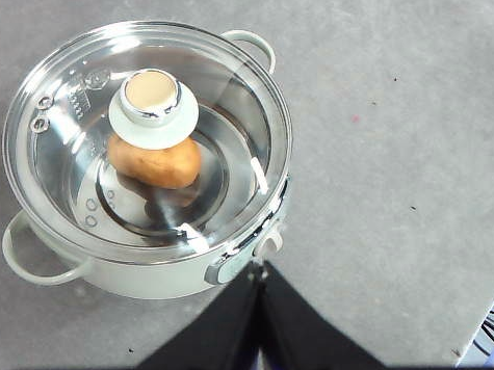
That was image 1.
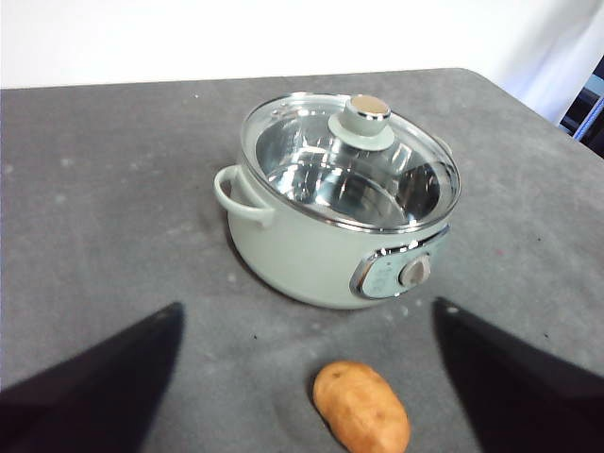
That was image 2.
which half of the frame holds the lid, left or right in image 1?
left

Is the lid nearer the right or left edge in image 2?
right

